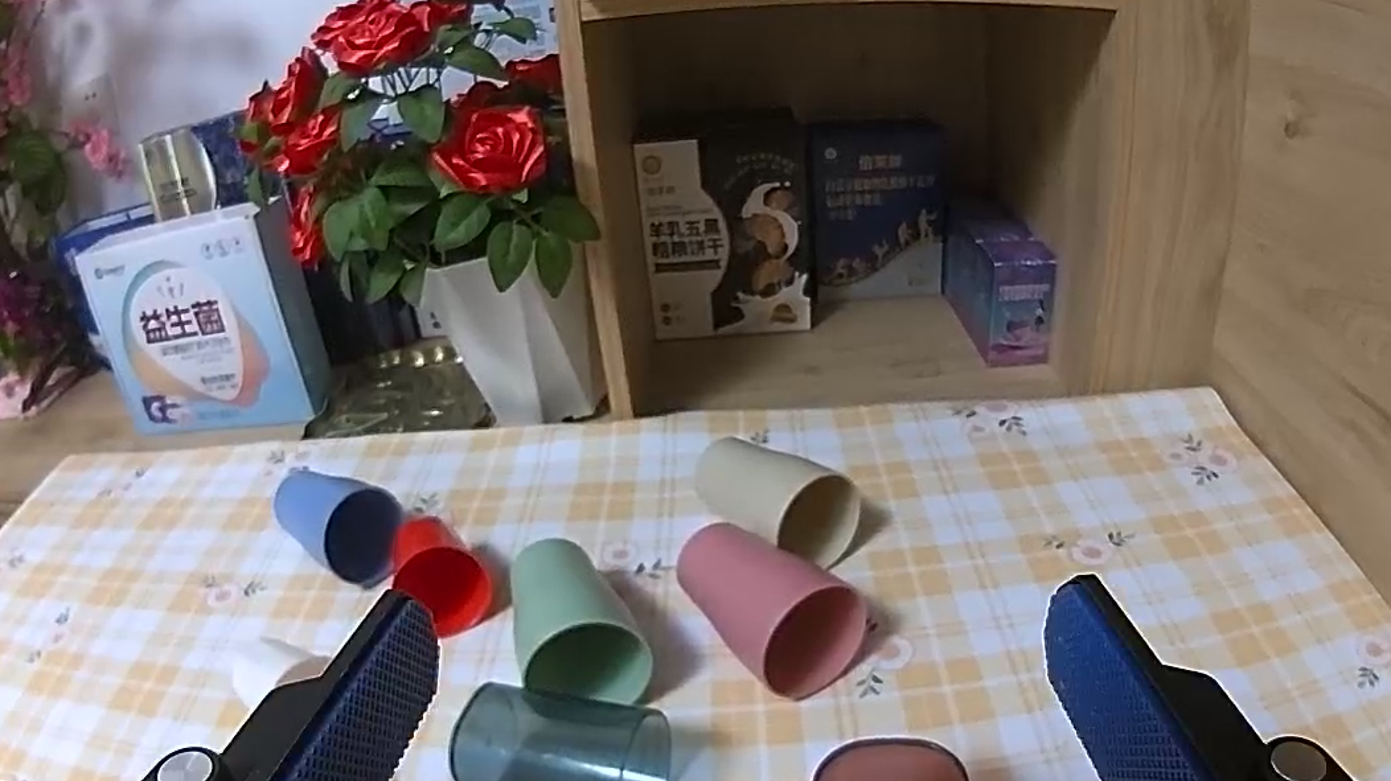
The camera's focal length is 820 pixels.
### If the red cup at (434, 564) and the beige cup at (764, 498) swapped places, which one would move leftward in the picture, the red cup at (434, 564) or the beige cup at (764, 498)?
the beige cup

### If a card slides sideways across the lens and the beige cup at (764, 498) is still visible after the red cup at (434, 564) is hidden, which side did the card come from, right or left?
left

